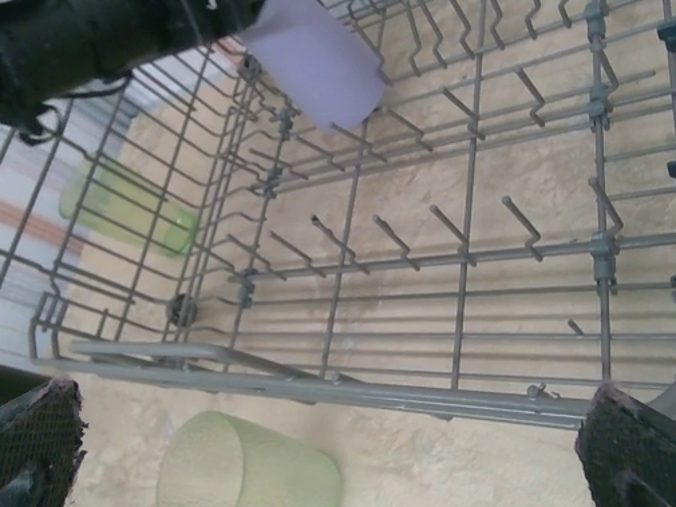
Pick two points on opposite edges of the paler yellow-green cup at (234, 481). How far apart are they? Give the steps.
Actual span ≈ 12.9 cm
Opposite edges: (158, 481), (340, 481)
Apparent span = 340 - 158 = 182 px
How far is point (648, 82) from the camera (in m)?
0.372
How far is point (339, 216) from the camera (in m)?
0.507
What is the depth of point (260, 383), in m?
0.273
